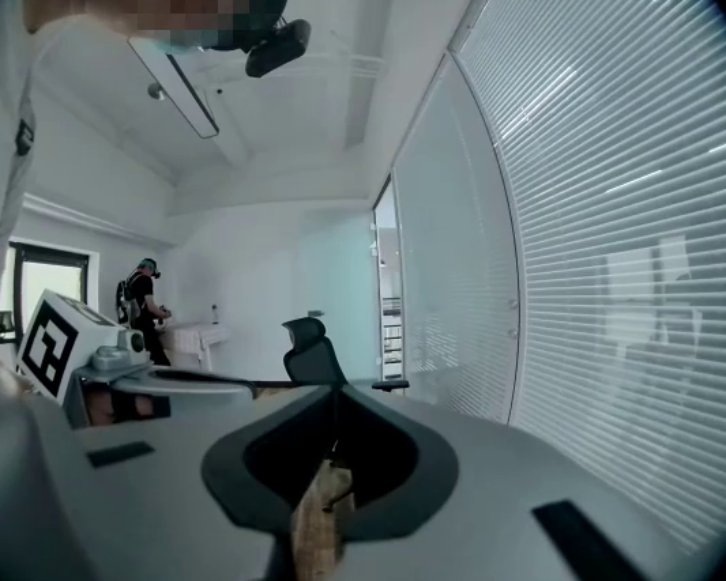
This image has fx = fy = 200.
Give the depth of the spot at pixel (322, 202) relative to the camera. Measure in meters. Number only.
2.712
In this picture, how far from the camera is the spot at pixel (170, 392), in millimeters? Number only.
91
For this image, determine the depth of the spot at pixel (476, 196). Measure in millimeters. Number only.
781
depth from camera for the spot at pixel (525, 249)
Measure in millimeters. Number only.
576
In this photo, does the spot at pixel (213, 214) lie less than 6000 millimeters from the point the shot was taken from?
yes
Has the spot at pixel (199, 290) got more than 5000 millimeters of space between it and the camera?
no
